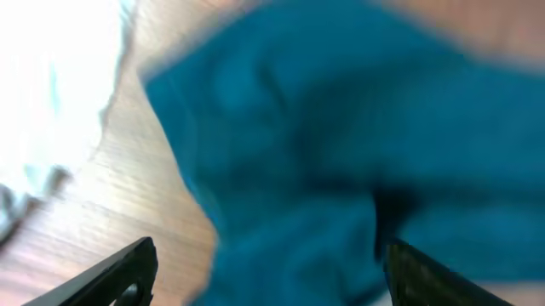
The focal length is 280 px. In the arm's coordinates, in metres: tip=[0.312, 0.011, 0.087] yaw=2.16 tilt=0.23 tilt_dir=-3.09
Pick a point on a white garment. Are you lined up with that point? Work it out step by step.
White garment: at (63, 35)
Where the gripper would land: (254, 165)
Gap right in the image ≈ -0.099 m
Gap up in the image ≈ 0.080 m
Image right, in the arm's axes = (cos(yaw), sin(yaw)) = (cos(2.16), sin(2.16)) = (-0.556, 0.831)
Image up, in the arm's axes = (-sin(yaw), cos(yaw)) = (-0.831, -0.556)
Move = gap right × image right + gap up × image up = -0.099 × (-0.556, 0.831) + 0.080 × (-0.831, -0.556) = (-0.011, -0.127) m
Goal = tip + move = (0.312, 0.011) + (-0.011, -0.127) = (0.301, -0.116) m
Length of the move = √((-0.011)² + (-0.127)²) = 0.127 m
Lined up (within 0.02 m)? 0.127 ≥ 0.02, so no
